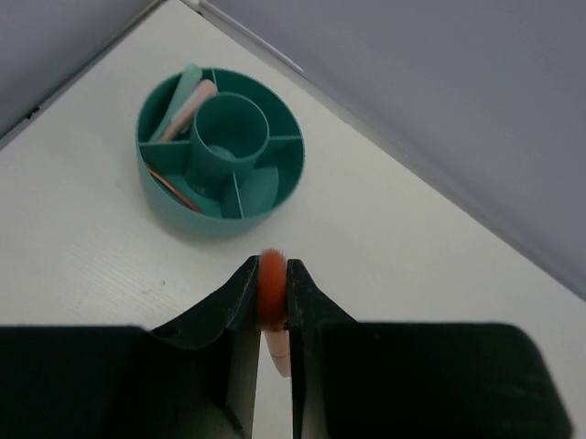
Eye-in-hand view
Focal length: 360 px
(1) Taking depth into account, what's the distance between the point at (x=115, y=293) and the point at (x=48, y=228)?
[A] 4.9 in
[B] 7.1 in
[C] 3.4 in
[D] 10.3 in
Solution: C
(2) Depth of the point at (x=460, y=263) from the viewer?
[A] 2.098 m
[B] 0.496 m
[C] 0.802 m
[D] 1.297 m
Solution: B
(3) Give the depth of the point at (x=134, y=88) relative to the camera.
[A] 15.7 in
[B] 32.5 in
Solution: A
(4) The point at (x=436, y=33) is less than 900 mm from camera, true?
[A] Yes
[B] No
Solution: A
